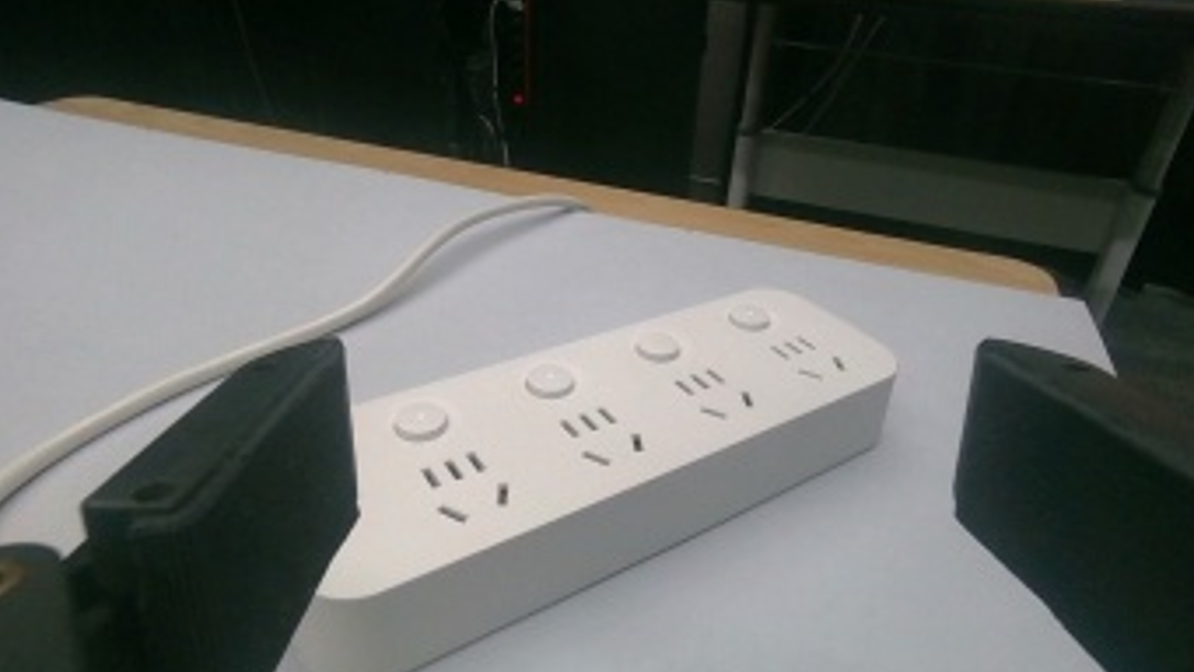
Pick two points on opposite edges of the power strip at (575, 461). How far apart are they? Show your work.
Real size ≈ 7.2 cm
Opposite edges: (525, 355), (624, 564)
Size in pixels = √((624 − 525)² + (564 − 355)²) = 231 px
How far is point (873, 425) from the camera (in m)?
0.258
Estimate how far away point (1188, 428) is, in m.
0.072
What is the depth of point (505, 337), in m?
0.315
